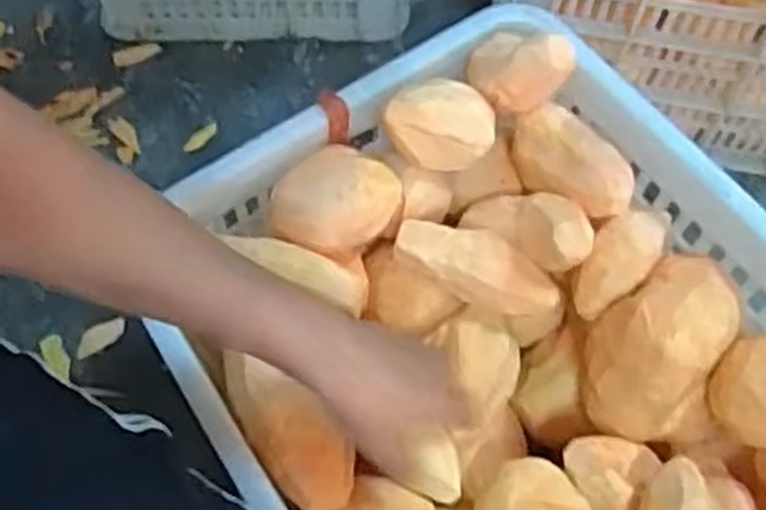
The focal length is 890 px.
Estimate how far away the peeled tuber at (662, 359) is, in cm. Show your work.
Endpoints: (723, 271), (592, 424)
Real span: about 13.5 cm
Apparent span = sqrt((723 - 592)^2 + (424 - 271)^2) = 201 px
Depth = focal length * real span / apparent span = 890 * 13.5 / 201 = 59.8 cm
